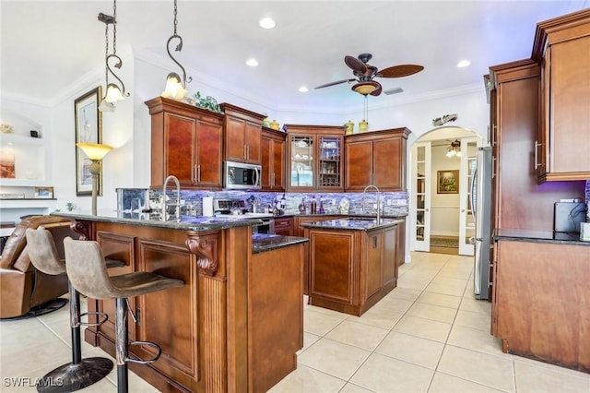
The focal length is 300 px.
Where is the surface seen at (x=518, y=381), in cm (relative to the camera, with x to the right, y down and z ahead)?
(151, 125, 201)

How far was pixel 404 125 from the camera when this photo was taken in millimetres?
5594

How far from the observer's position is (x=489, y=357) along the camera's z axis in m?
2.32

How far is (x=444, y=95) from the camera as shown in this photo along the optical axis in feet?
17.0

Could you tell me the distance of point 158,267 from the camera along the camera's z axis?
1947 mm

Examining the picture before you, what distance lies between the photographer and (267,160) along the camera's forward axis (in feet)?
17.6

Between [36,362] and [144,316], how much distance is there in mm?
1094

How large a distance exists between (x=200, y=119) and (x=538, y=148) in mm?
3732

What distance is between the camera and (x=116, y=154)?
3934 mm

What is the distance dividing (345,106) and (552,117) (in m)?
4.22

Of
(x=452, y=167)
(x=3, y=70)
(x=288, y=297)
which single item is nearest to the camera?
(x=288, y=297)

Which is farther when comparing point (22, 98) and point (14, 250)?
point (22, 98)

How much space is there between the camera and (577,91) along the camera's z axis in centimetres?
213

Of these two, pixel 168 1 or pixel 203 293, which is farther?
pixel 168 1

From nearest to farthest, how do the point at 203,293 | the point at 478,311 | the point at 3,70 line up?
the point at 203,293 → the point at 478,311 → the point at 3,70

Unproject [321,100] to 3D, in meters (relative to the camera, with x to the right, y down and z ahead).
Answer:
(0.51, -1.88, 5.78)

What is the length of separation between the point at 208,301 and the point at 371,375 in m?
1.31

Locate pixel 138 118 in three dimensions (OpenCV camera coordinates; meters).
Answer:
(-1.97, -0.98, 3.74)

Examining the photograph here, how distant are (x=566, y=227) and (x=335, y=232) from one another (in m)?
2.05

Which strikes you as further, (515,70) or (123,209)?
(123,209)

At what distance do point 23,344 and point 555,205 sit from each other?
484 centimetres

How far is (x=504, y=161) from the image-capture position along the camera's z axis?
280cm

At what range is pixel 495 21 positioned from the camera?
10.1 ft
